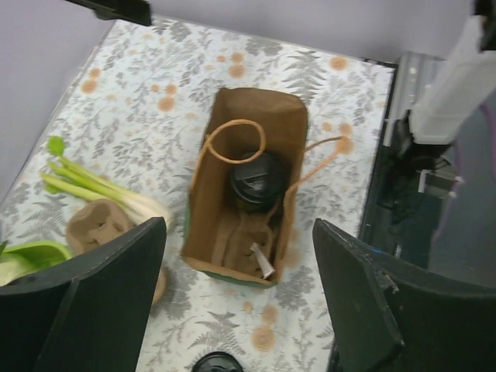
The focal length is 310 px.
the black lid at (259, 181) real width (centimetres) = 8.6
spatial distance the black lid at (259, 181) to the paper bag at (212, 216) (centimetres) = 9.2
